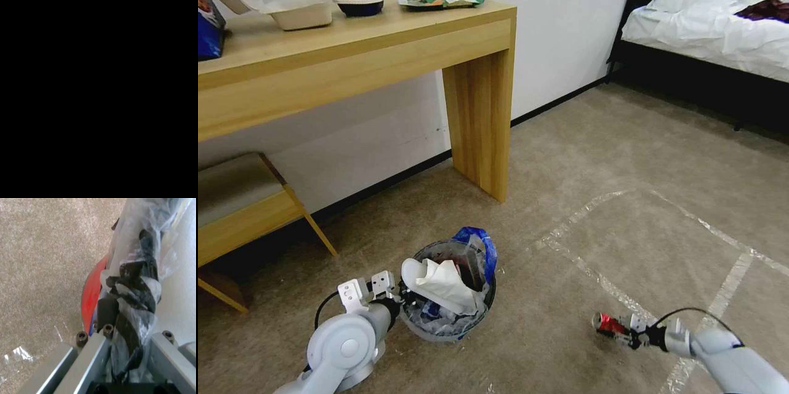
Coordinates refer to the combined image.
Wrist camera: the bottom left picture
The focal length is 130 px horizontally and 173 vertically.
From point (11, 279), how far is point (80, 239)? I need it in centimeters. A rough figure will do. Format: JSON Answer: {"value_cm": 23}
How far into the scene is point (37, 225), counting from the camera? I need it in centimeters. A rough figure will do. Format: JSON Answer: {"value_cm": 42}
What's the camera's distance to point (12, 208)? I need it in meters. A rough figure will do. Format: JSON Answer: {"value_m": 0.41}
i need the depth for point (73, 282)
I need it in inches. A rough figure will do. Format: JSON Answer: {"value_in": 16}
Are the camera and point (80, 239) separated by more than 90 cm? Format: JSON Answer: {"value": false}
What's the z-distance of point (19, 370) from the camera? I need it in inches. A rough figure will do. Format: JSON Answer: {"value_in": 13}
